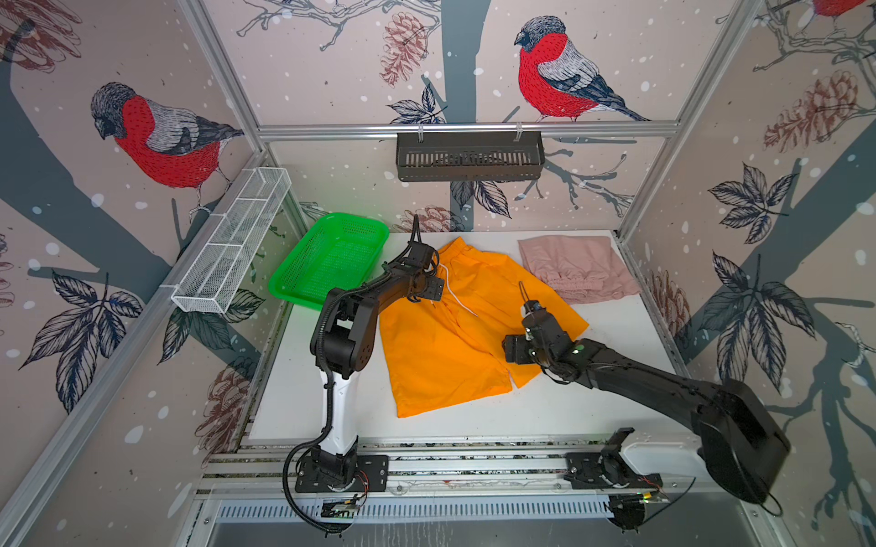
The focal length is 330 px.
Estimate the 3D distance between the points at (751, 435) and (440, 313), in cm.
70.4
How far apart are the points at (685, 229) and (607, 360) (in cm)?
58.2
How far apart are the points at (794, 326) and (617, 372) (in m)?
0.391
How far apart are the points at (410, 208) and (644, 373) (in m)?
0.878
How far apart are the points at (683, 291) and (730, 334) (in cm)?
18.4
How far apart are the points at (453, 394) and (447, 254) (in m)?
0.464
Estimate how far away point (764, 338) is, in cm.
69.7
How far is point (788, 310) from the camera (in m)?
0.645
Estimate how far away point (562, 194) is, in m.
1.148
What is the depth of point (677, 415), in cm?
47.2
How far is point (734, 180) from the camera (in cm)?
76.4
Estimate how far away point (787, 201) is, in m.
0.640
